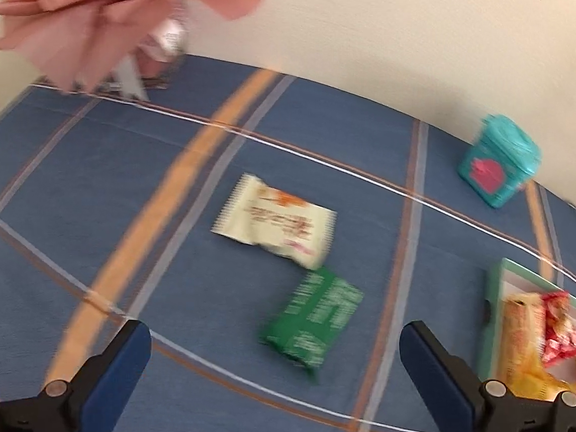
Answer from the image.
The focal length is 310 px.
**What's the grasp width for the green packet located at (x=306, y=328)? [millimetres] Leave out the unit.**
42

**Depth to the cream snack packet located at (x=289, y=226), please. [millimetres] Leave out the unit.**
256

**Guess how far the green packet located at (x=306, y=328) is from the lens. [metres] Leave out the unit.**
0.209

